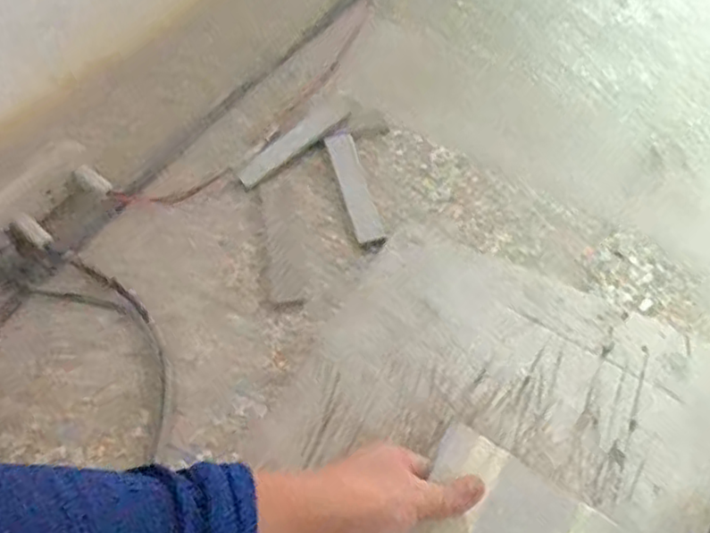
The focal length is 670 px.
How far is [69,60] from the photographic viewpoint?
81.8 cm

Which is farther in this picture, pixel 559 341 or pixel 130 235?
pixel 130 235

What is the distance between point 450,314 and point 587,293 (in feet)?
0.426

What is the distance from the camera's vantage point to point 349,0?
0.891 m

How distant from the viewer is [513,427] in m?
0.539

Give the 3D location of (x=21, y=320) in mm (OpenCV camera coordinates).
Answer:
(-313, 51, 633)

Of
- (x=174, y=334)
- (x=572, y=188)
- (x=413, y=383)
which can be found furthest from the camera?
(x=572, y=188)

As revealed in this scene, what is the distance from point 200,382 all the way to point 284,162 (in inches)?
10.45

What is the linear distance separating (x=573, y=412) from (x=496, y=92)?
39.9 centimetres

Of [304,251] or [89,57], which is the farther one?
[89,57]

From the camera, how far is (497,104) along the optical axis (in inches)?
30.41

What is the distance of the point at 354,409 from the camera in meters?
0.553

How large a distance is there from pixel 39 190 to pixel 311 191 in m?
0.272

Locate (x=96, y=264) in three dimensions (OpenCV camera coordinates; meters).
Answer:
(-0.253, -0.002, 0.657)

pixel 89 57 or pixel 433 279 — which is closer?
pixel 433 279

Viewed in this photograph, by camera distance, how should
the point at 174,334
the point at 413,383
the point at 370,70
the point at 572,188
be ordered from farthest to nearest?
the point at 370,70 > the point at 572,188 > the point at 174,334 > the point at 413,383

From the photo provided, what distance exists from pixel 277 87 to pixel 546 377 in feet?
1.483

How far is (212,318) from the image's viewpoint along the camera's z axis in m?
0.631

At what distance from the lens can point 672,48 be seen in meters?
0.828

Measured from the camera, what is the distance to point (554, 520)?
47.1 centimetres

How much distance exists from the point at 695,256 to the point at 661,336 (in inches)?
4.85

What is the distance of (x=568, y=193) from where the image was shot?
2.308 ft

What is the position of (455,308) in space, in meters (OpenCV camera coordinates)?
(0.090, 0.038, 0.606)
